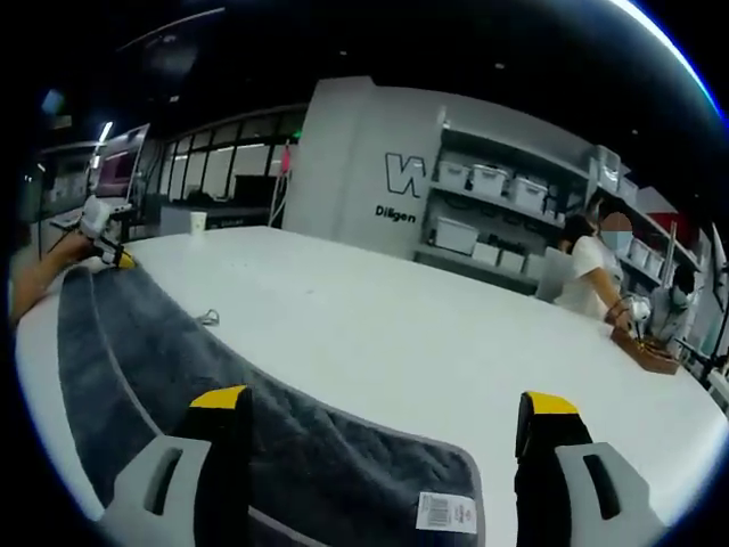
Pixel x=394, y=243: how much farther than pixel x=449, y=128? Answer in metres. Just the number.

0.99

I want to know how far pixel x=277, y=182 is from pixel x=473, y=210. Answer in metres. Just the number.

2.27

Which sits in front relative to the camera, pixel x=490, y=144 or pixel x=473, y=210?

pixel x=490, y=144

